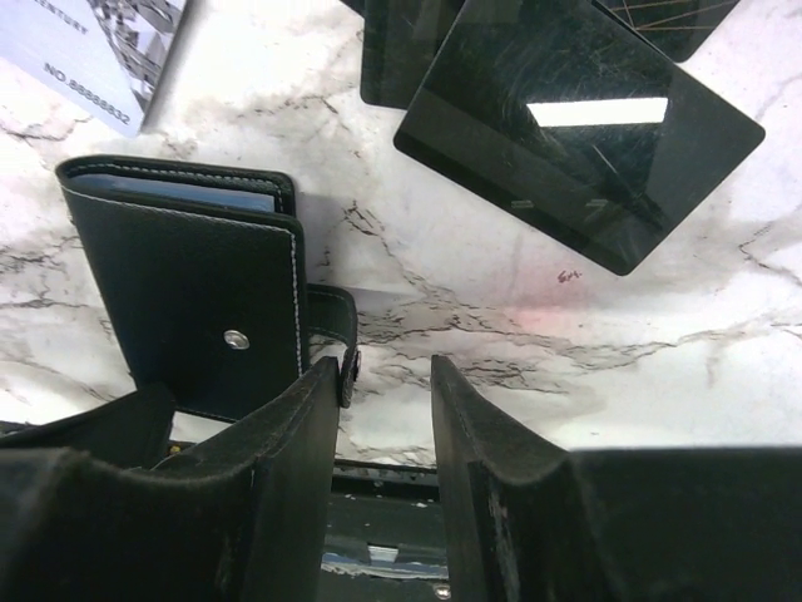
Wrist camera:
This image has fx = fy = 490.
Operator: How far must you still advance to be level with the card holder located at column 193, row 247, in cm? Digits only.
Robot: 2.7
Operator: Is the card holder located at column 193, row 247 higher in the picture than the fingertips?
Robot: yes
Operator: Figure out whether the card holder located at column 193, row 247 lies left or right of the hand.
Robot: left
